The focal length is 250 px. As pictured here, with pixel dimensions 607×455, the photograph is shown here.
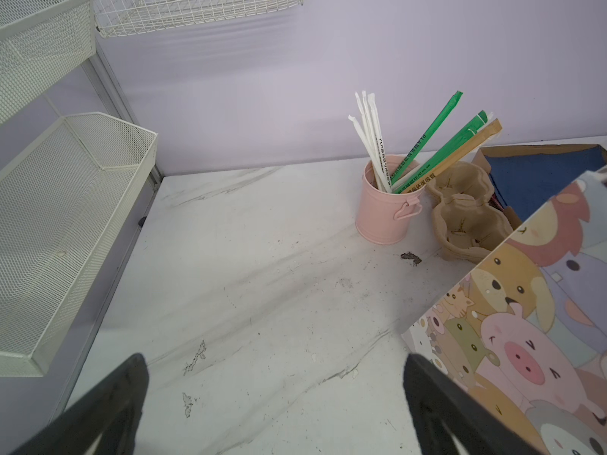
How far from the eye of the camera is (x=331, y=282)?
43.3cm

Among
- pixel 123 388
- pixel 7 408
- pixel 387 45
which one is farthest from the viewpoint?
pixel 387 45

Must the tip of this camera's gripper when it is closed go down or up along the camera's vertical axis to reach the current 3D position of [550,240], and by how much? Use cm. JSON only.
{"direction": "up", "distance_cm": 4.2}

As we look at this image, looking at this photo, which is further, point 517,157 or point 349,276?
point 517,157

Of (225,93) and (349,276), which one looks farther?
(225,93)

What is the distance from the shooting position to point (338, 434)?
310 millimetres

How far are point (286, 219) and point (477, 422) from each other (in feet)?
1.52

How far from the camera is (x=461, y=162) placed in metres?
0.53

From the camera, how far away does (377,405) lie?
32.8 cm

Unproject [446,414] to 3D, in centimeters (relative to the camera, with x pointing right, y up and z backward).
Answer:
(4.0, -5.0, -7.8)

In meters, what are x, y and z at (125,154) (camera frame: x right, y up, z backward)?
(-0.309, 0.119, -0.414)

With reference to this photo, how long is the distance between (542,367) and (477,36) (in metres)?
0.54

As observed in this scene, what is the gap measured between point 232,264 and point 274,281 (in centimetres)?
8.5

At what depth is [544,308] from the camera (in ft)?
0.62

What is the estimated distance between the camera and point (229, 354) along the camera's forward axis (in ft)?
1.20

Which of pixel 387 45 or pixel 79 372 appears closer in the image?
pixel 79 372

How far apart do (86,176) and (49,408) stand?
0.33 metres

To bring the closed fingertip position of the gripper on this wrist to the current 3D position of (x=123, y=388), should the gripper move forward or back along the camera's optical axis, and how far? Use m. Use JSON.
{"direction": "back", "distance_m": 0.018}

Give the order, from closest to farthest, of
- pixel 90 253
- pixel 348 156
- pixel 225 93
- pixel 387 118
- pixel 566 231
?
1. pixel 566 231
2. pixel 90 253
3. pixel 225 93
4. pixel 387 118
5. pixel 348 156

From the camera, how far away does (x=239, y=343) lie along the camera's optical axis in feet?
1.23

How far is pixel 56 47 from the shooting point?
0.24 m

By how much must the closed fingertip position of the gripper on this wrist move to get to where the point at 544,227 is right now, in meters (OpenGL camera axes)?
(0.165, 0.050, -0.089)

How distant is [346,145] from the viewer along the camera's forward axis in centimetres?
64.0

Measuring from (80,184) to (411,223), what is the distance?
0.58 m

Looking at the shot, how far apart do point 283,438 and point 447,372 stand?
198 mm

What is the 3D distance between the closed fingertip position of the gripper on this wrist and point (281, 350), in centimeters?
29.7

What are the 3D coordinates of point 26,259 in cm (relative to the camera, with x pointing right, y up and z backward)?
(-35.7, -3.9, -29.5)
